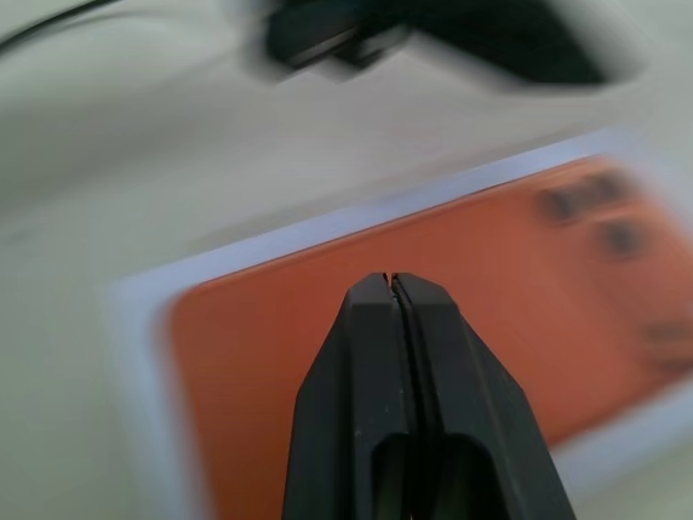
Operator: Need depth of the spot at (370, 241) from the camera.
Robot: Approx. 0.156 metres.
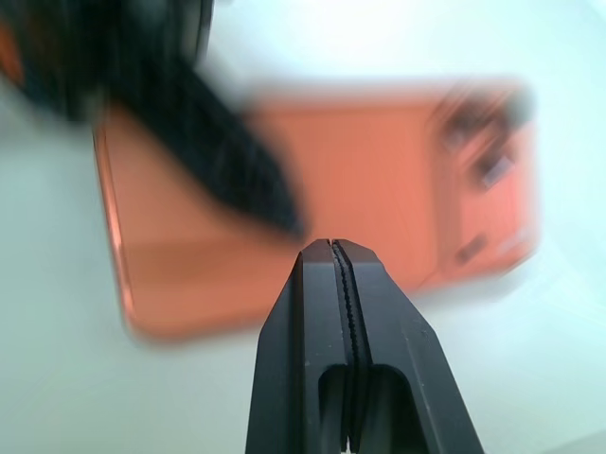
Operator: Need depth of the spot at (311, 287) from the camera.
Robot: Approx. 0.069 metres.
